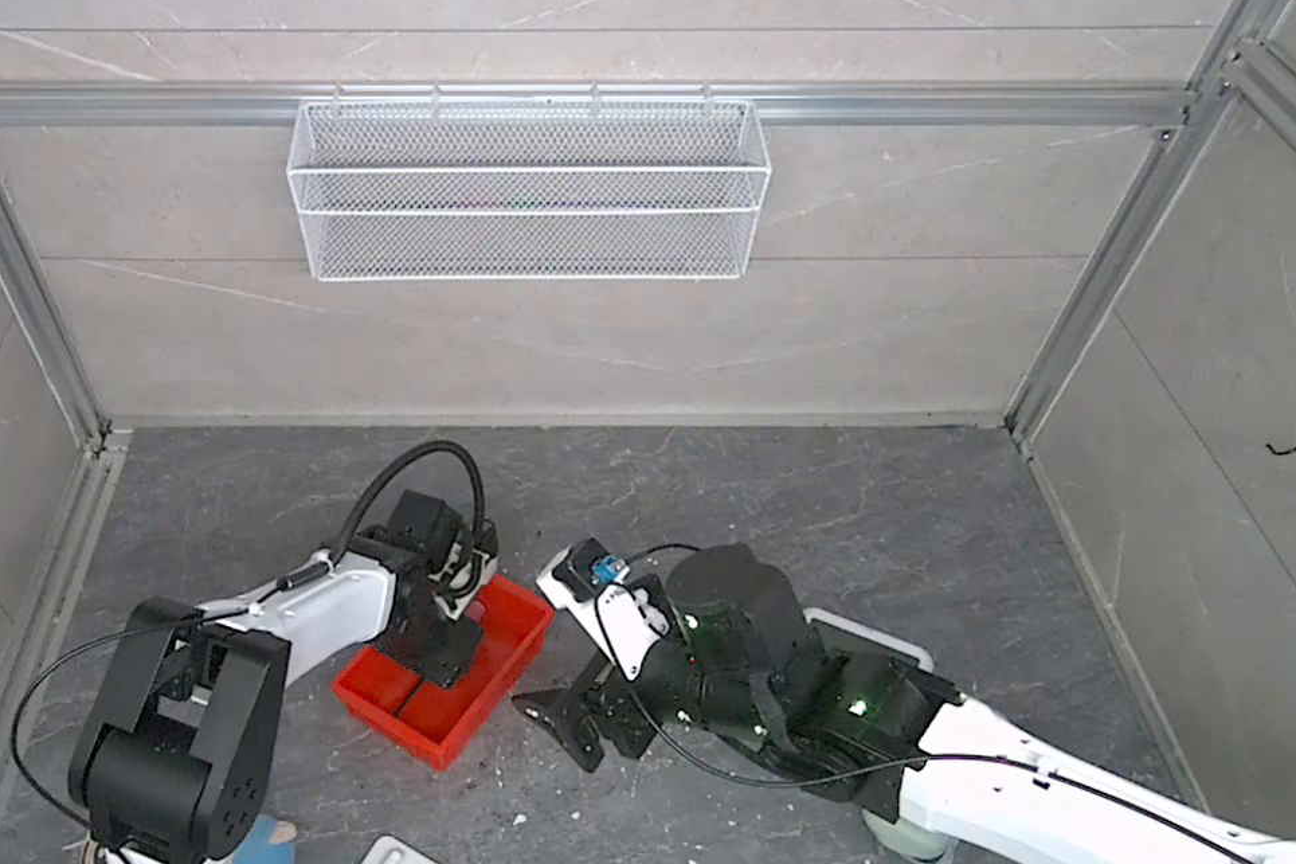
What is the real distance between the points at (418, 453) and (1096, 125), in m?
0.750
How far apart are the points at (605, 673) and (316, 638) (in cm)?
19.2
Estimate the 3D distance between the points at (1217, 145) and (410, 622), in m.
0.903
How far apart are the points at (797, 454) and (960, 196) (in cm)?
33.9
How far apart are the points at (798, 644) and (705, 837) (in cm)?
40.1
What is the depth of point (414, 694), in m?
0.985
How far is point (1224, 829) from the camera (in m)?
0.458
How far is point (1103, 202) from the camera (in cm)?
104.0
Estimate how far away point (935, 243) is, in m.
1.074
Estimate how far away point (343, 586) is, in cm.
67.7
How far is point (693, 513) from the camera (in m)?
1.150
